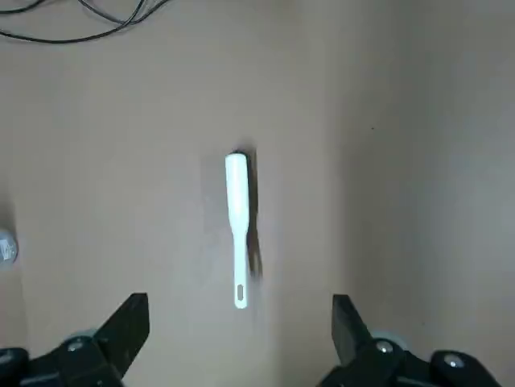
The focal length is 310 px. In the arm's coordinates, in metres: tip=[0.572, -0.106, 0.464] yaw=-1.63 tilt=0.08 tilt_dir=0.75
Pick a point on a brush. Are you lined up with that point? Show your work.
Brush: pixel (237, 226)
Where the gripper would land: (272, 207)
Offset right in the image ≈ -0.061 m
Offset up in the image ≈ -0.031 m
Image right, in the arm's axes = (cos(yaw), sin(yaw)) = (cos(-1.63), sin(-1.63)) = (-0.059, -0.998)
Image up, in the arm's axes = (-sin(yaw), cos(yaw)) = (0.998, -0.059)
Move = offset right × image right + offset up × image up = -0.061 × (-0.059, -0.998) + (-0.031) × (0.998, -0.059) = (-0.027, 0.063) m
Goal = tip + move = (0.572, -0.106) + (-0.027, 0.063) = (0.545, -0.043) m
Length of the move = √((-0.027)² + 0.063²) = 0.069 m
Lined up (within 0.02 m)? 0.069 ≥ 0.02, so no
